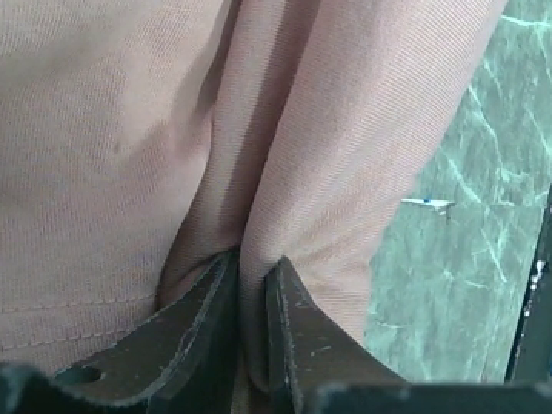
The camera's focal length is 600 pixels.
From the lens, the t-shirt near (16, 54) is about 10.7 centimetres away.
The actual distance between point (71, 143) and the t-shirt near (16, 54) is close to 2.1 centimetres.
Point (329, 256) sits 15.4 centimetres from the camera.
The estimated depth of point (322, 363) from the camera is 8.2 centimetres.
